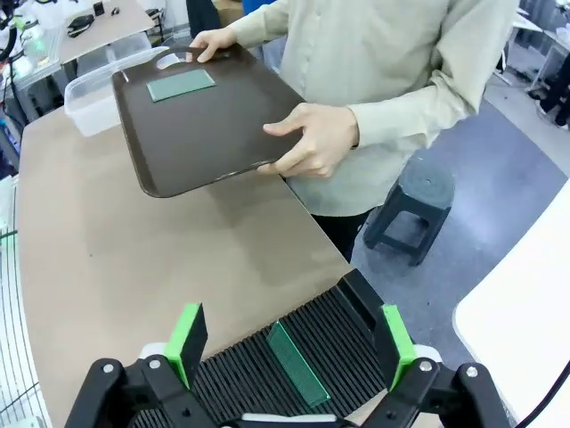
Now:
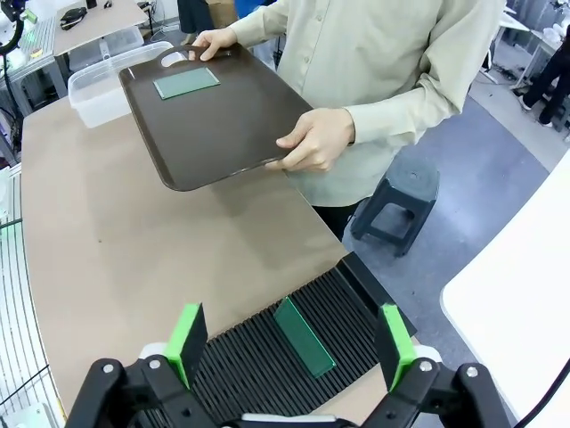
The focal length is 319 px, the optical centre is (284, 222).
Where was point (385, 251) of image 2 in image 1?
[399, 261]
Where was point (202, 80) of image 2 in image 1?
[197, 82]
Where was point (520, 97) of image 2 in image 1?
[537, 101]
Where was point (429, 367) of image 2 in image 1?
on the gripper
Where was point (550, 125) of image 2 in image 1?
[566, 127]
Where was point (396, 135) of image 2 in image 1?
[406, 138]
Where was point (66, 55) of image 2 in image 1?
[75, 63]
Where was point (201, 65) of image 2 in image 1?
[198, 67]
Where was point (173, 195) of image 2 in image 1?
[166, 206]
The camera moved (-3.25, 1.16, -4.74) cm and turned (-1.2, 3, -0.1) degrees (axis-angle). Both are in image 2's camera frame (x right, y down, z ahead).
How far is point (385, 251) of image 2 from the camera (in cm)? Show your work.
Match in image 1: (399, 261)
Lens distortion: too large to triangulate
Estimated depth ≈ 159.7 cm
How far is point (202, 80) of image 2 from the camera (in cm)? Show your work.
Match in image 1: (197, 82)
Lens distortion: too large to triangulate
Estimated depth ≈ 57.5 cm
